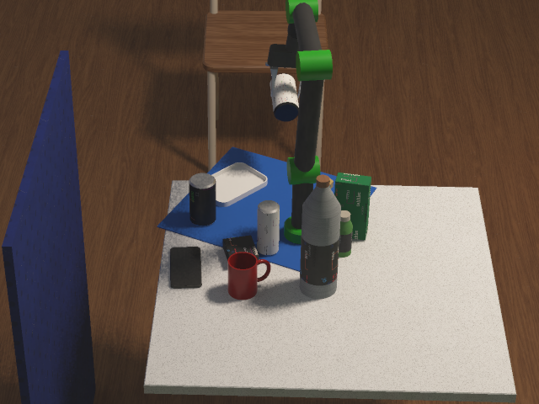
In three-dimensional space, how far apart are the bottle at pixel <320, 241> and the can at pixel <268, 227>? Report lengths in cm.

21 centimeters

At what distance from the camera does the phone at pixel <185, 268> appear? Report lengths in cm.

323 centimeters

distance from camera to the box at pixel <354, 200>? Report lengths in cm.

327 centimeters

Ranking the bottle at pixel <320, 241> and the spot at pixel <268, 147> by distance from the camera, which comes out farther?

the spot at pixel <268, 147>

